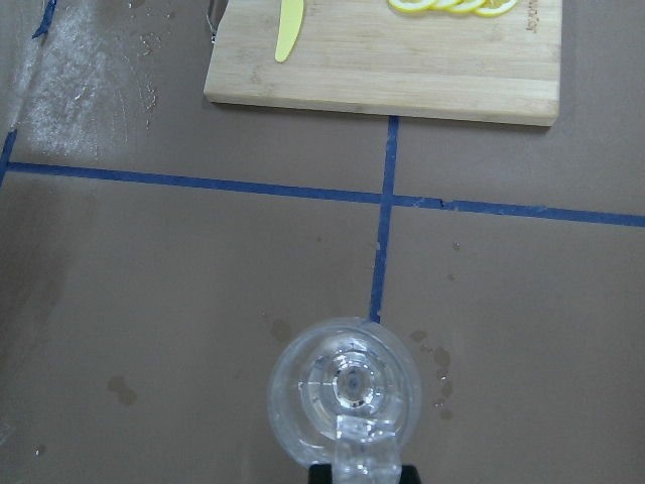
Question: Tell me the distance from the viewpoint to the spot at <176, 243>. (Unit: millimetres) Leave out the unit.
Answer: 439

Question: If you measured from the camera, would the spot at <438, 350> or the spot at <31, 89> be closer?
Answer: spot at <438, 350>

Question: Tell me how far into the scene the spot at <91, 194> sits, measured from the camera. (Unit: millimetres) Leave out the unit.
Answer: 464

